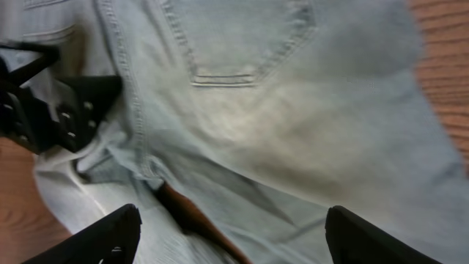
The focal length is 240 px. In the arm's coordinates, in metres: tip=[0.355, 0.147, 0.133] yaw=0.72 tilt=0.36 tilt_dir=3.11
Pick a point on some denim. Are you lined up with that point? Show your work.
Denim: at (271, 116)
Going straight down, the gripper lands at: (272, 141)
Error right in the picture ≈ -0.003 m
Error up in the picture ≈ 0.024 m
Picture right, in the arm's axes = (cos(yaw), sin(yaw)) = (cos(0.72), sin(0.72)) = (0.752, 0.659)
Picture up, in the arm's axes = (-sin(yaw), cos(yaw)) = (-0.659, 0.752)
Move = error right · picture right + error up · picture up = -0.003 · (0.752, 0.659) + 0.024 · (-0.659, 0.752) = (-0.018, 0.016) m
Goal = tip + move = (0.355, 0.147) + (-0.018, 0.016) = (0.337, 0.163) m
Distance to move = √((-0.018)² + 0.016²) = 0.024 m
Lined up (within 0.02 m)? 0.024 ≥ 0.02, so no
